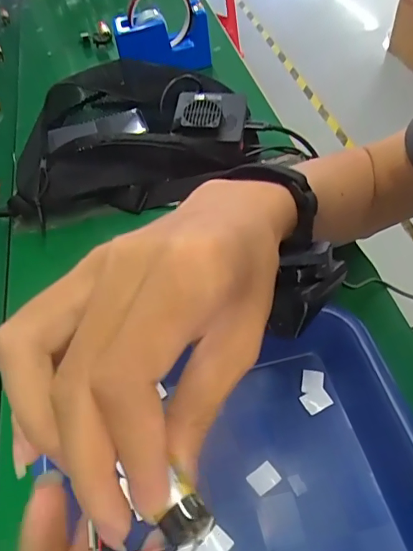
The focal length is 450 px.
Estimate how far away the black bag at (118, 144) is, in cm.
52.3
